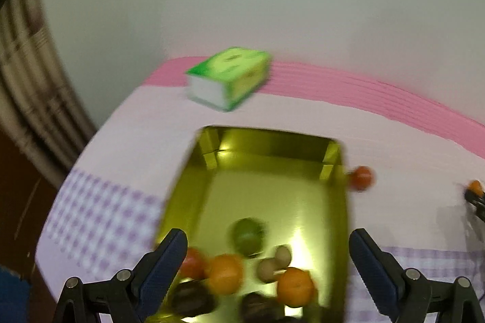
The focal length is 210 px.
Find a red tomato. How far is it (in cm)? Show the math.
Pixel: (361, 178)
Endpoints: (361, 165), (361, 192)
Size in pixels = 192 − 165 = 27 px
Real size ≈ 3.3 cm
Depth = focal length × real size / size in pixels = 210 × 3.3 / 27 = 25.7 cm
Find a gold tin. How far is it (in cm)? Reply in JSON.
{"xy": [269, 145], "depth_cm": 26.1}
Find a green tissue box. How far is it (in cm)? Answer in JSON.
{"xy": [229, 82], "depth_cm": 29.6}
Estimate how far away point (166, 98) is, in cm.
36.6
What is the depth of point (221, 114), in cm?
33.2
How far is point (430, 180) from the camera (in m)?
0.261
